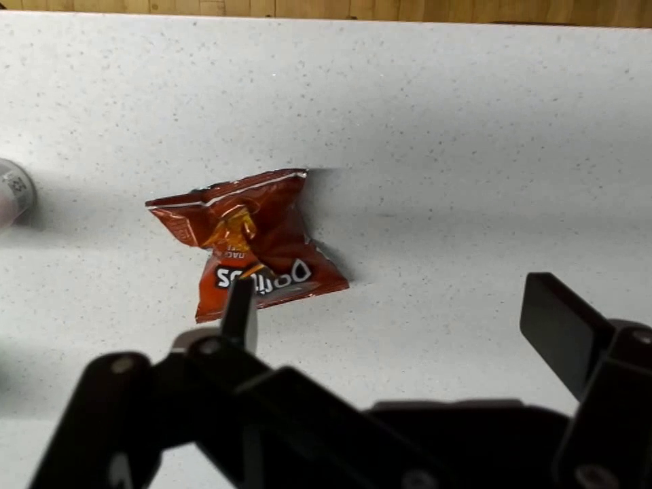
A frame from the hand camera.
Query: Guess how far the spot at (x=577, y=159) is from the lens. Give it in centimeters. Tell me briefly.
Result: The distance from the camera to the spot at (x=577, y=159) is 44.1 cm.
Query: camera to the spot at (x=647, y=108) distance pls
Give it in centimeters. Tell me briefly.
Result: From the viewpoint of this photo, the spot at (x=647, y=108) is 42.7 cm away.
Query: Need depth of the spot at (x=0, y=41) from the camera. Give it in centimeters. Tell me briefly.
Result: From the lens, the spot at (x=0, y=41) is about 36.4 cm away.
Query: Assess if the spot at (x=91, y=97) is at a larger distance from the camera than the spot at (x=341, y=394).
Result: No.
Query: At what distance from the camera does the spot at (x=456, y=272) appear, in centimeters? Tell me briefly.
Result: The distance between the lens and the spot at (x=456, y=272) is 48.1 cm.
Query: Estimate the camera's range to the spot at (x=602, y=209). Give it in centimeters. Tell me briefly.
Result: The distance from the camera to the spot at (x=602, y=209) is 46.4 cm.
